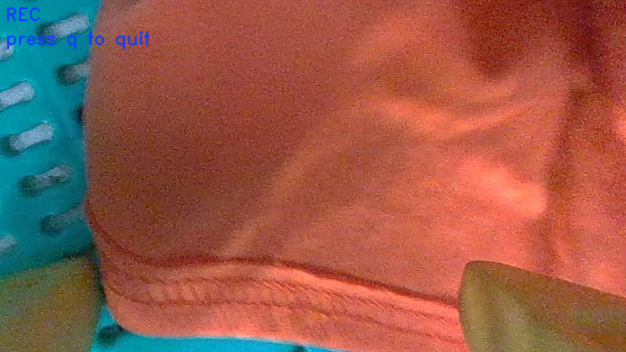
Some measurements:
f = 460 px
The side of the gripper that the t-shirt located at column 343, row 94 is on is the right.
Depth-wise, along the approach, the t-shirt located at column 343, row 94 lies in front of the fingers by 1.0in.
